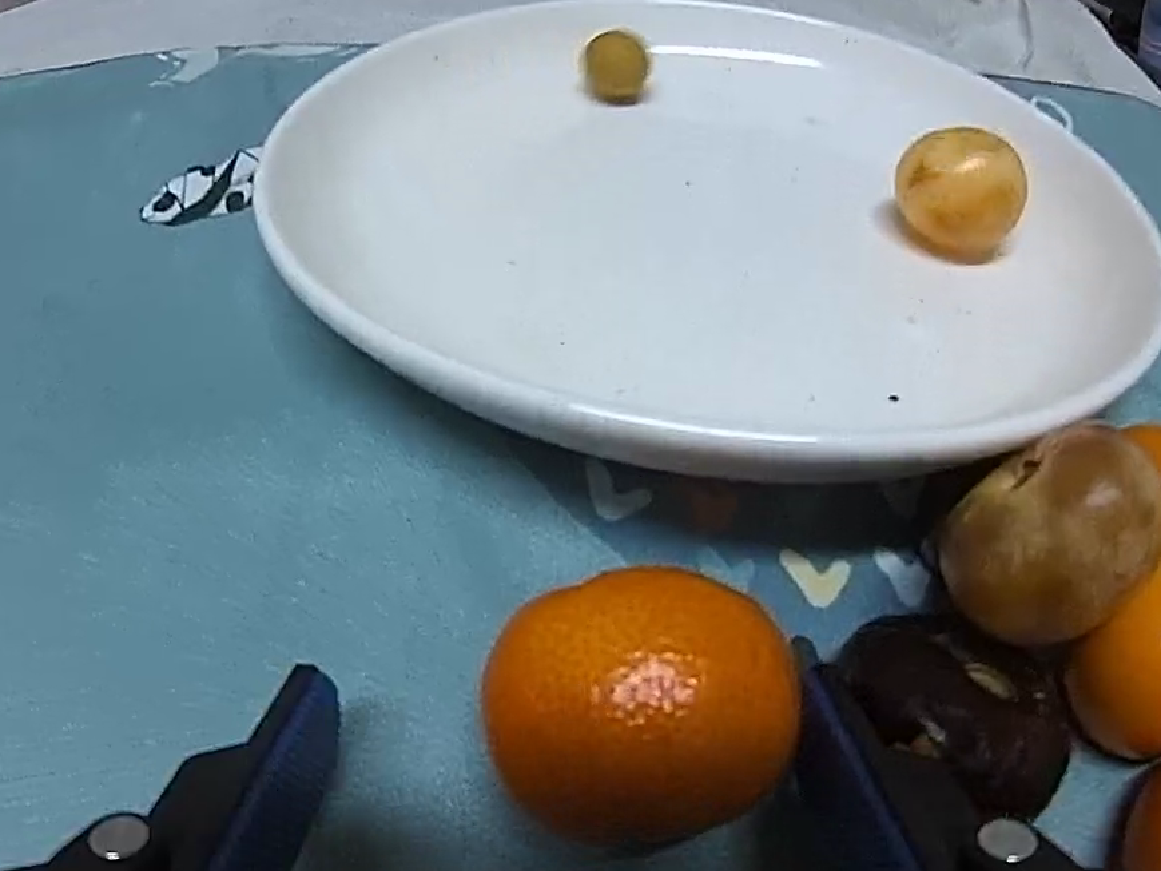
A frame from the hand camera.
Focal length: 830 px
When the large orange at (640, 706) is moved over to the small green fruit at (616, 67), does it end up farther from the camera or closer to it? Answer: farther
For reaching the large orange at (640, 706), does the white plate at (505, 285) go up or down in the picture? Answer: down
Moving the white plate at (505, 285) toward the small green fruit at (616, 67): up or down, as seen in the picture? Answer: up
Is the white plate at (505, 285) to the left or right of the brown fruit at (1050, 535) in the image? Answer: left
